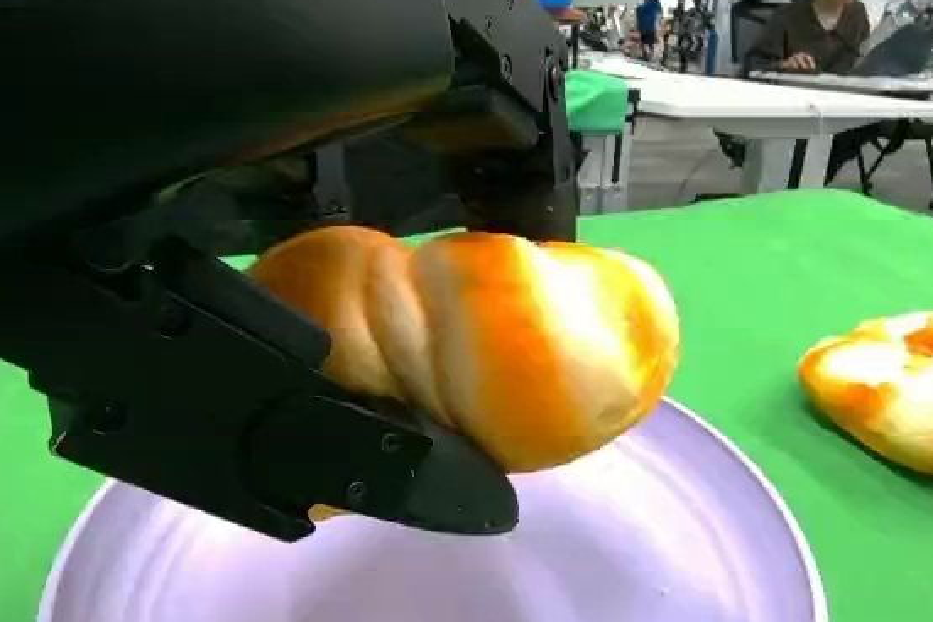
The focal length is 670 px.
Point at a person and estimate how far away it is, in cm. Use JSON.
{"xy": [832, 14], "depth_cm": 257.7}
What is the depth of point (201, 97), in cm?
6.3
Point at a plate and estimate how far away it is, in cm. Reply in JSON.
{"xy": [643, 578], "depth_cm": 19.2}
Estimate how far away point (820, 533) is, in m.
0.213
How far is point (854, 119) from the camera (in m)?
1.039
